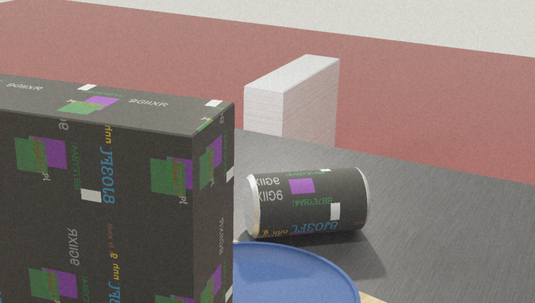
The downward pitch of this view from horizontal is 21°.
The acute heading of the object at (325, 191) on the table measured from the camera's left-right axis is 13°.
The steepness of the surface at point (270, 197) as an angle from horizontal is 51°.
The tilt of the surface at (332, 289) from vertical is 71°.
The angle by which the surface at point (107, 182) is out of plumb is 0°.
